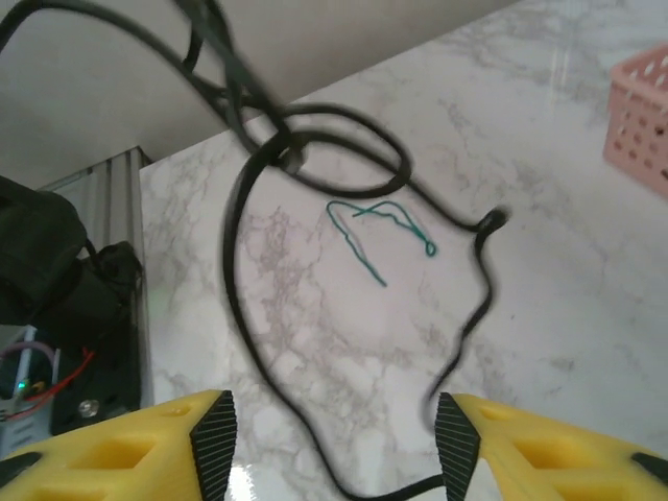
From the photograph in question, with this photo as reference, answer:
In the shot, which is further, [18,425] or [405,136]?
[405,136]

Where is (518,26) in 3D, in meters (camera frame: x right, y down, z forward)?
(0.245, -0.303, 0.544)

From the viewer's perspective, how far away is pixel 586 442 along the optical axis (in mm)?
67

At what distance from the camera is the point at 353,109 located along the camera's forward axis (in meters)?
0.52

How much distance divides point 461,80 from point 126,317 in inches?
17.74

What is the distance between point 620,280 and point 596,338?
0.05 meters

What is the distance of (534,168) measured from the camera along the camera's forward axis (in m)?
0.37

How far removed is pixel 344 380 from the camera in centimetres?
29.0

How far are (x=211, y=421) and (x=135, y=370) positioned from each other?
11.61 inches

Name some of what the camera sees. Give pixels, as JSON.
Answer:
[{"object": "thin green cable", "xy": [403, 217]}]

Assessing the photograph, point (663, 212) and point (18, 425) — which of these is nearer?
point (663, 212)

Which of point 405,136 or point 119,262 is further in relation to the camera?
point 405,136

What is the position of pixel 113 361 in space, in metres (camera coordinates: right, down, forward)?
(-0.184, 0.090, 0.340)

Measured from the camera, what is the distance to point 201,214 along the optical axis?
0.46m

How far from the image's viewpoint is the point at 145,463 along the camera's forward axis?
6.2 centimetres

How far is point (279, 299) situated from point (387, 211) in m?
0.13

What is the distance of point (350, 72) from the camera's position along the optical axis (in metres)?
0.64

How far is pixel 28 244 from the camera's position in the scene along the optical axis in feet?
0.92
